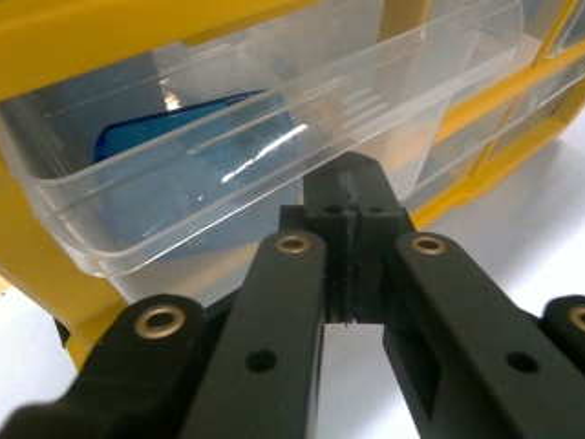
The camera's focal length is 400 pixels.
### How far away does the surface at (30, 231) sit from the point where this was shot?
0.080 m

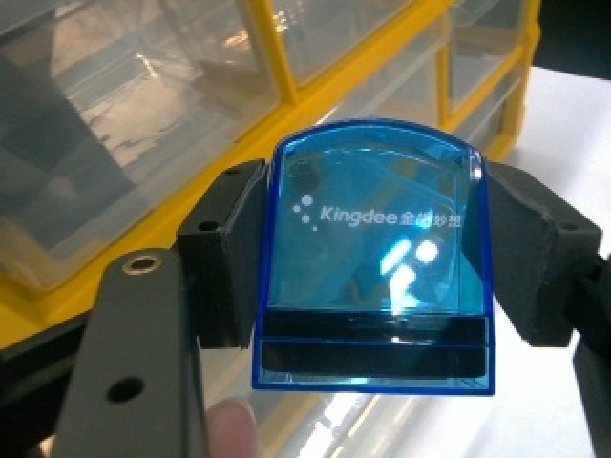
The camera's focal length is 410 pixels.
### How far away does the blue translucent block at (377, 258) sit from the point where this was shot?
0.096 m

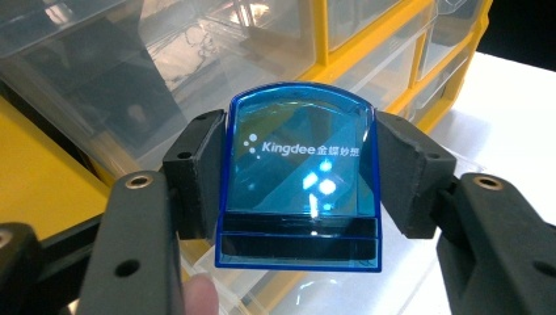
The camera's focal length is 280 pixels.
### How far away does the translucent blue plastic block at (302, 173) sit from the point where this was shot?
0.097 m

